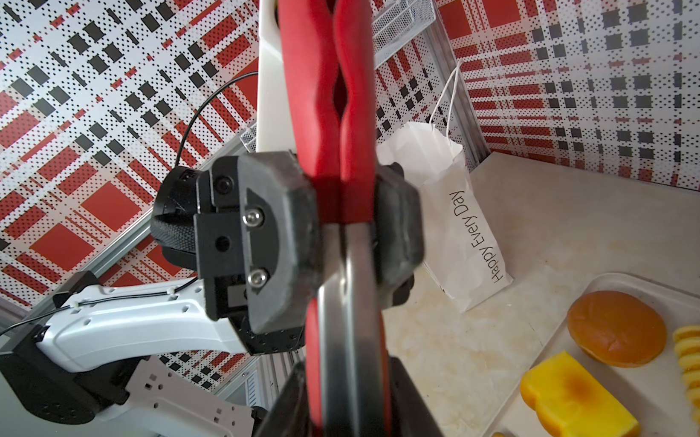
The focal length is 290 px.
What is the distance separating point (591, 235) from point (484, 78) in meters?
0.387

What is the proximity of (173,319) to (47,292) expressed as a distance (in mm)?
520

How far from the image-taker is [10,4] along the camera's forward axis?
40.5cm

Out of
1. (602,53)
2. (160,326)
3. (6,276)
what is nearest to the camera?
(160,326)

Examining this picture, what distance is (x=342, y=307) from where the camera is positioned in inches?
2.55

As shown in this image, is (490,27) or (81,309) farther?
(490,27)

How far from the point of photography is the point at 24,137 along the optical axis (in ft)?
1.492

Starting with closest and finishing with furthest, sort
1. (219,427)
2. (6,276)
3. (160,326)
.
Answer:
(160,326) < (219,427) < (6,276)

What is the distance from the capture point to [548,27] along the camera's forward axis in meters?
0.498

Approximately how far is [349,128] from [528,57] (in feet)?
2.167

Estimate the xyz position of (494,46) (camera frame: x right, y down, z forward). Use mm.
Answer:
(298, -333, 601)

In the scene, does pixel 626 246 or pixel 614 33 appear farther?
pixel 626 246

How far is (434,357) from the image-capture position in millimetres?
509

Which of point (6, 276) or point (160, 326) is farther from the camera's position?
point (6, 276)

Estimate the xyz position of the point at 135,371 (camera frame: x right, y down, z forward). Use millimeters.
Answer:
(-248, 164, 325)

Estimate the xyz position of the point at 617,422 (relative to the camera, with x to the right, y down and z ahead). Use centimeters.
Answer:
(28.3, 20.2, 30.9)

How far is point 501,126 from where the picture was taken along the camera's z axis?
2.424ft

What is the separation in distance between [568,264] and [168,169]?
74.7 cm

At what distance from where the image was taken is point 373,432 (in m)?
0.068

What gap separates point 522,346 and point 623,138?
1.321 feet

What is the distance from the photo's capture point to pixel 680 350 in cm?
33.8

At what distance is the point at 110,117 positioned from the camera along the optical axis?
1.615 feet

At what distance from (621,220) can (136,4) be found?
0.879 metres
